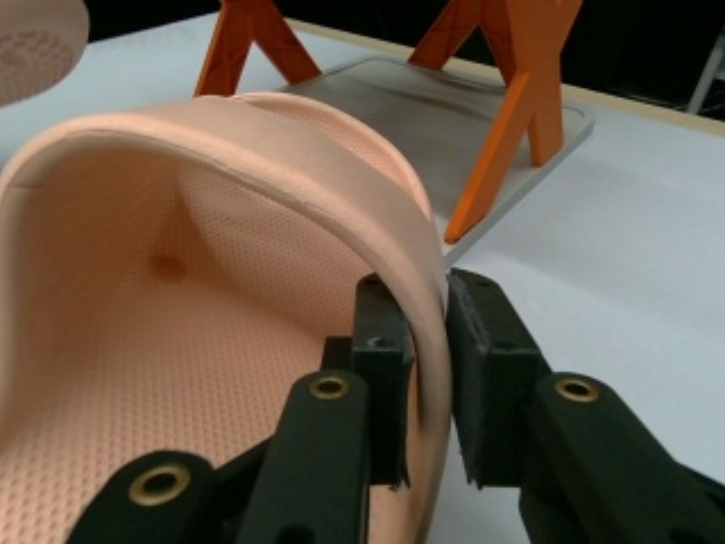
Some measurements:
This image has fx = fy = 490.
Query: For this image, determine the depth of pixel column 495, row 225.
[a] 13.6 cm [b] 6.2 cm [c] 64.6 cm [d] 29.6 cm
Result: d
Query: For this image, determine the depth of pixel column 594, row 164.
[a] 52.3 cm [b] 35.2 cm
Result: b
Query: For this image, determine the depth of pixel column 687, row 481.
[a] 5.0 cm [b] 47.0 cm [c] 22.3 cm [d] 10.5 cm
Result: a
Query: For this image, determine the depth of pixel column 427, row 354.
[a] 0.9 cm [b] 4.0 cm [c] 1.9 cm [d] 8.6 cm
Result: d
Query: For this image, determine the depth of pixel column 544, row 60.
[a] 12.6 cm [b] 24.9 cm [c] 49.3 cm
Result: b
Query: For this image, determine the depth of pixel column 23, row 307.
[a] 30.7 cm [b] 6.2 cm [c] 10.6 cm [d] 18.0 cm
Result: c
